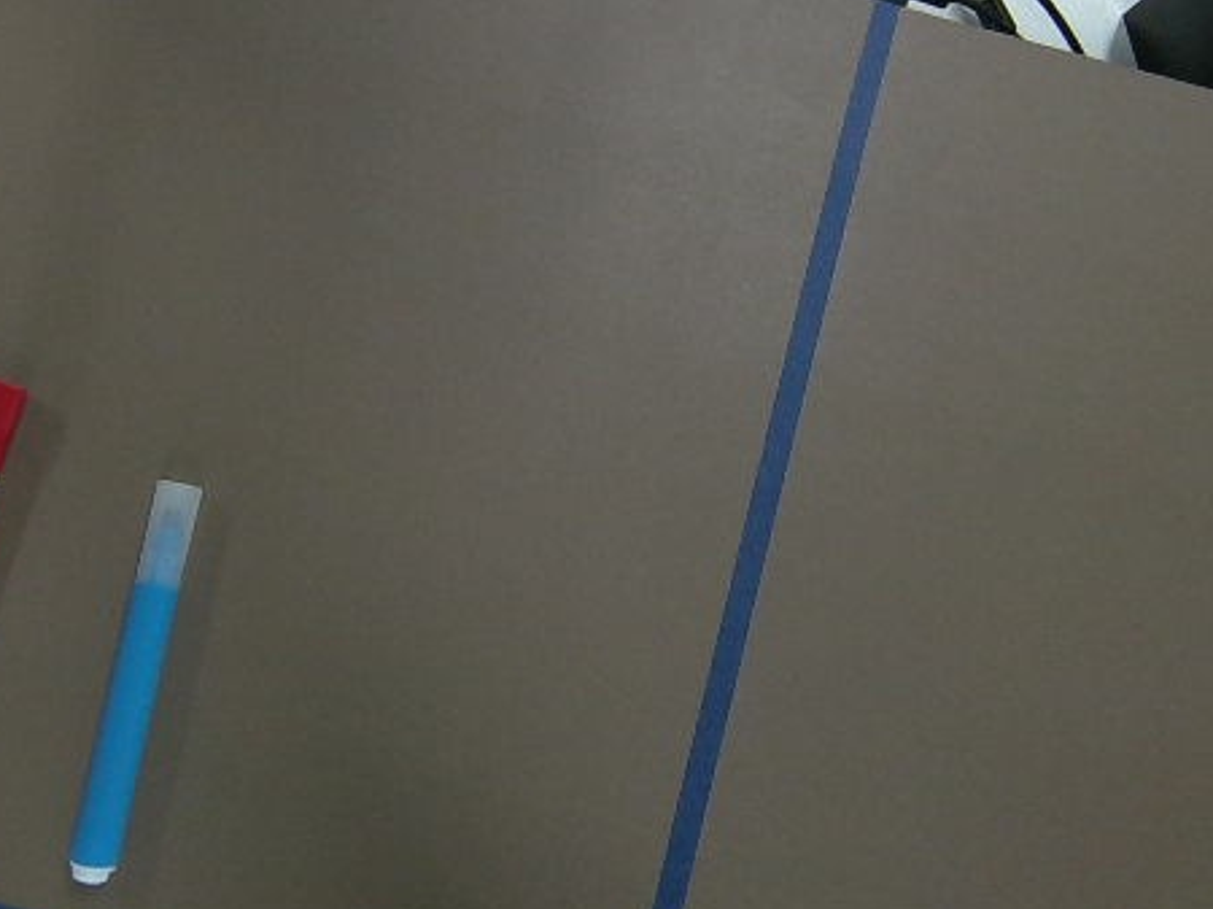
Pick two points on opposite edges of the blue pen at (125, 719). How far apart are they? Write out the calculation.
Physical size: about 13.3 cm
Edges: (89, 882), (179, 482)
Size in pixels = sqrt((179 - 89)^2 + (882 - 482)^2) = 410 px
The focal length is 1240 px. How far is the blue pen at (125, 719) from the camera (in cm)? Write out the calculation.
Depth = focal length * physical size / size in pixels = 1240 * 13.3 / 410 = 40.2 cm
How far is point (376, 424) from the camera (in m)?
0.444
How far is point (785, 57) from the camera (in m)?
0.475
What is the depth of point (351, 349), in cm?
44.8
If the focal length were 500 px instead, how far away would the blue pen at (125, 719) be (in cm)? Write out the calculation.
Depth = focal length * physical size / size in pixels = 500 * 13.3 / 410 = 16.2 cm
